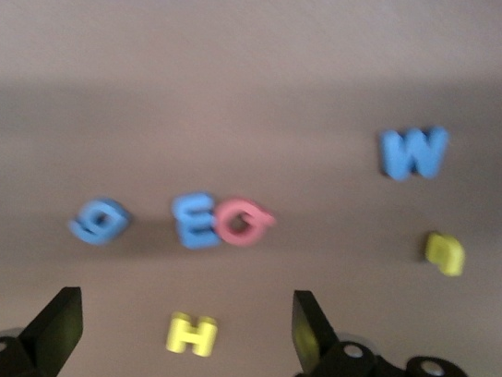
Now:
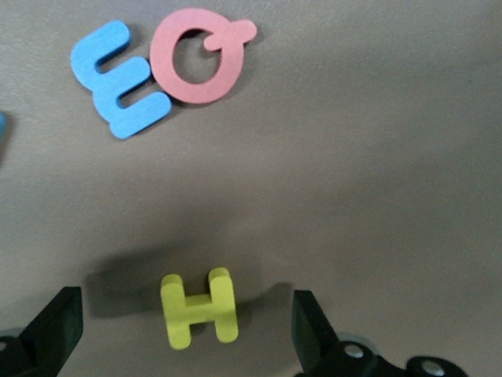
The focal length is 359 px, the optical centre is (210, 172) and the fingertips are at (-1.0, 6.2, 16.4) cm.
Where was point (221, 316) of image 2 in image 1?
[205, 343]
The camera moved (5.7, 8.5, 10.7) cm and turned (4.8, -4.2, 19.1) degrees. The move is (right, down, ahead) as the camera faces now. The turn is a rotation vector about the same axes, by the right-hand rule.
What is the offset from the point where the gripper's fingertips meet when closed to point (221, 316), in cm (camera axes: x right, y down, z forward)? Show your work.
Match in image 1: (205, 343)
Lens distortion: small
Corrected for the turn = (205, 343) rotated by (-4.8, 4.2, -19.1) degrees = (296, 370)
Disparity in x = 296 − 221 = 75 px
Pixels from centre = 296 − 210 = 86 px
Depth = (focal length × move right − pixels from centre × move ahead) / disparity = (359 × 5.7 − 86 × 10.7) / 75 = (2046.3 − 920.2) / 75 = 1126.1 / 75 = 15.0 cm
Right of the camera = (x − centre x) × depth / focal length = (221 − 210) × 15.0 / 359 = 0.5 cm
Down from the camera = (y − centre y) × depth / focal length = (316 − 172) × 15.0 / 359 = 6.0 cm
Offset = (right, down, depth) − fingertips = (0.5, 6.0, 15.0) − (-1.0, 6.2, 16.4) = (1.5, -0.2, -1.4) cm
Between the fingers? yes
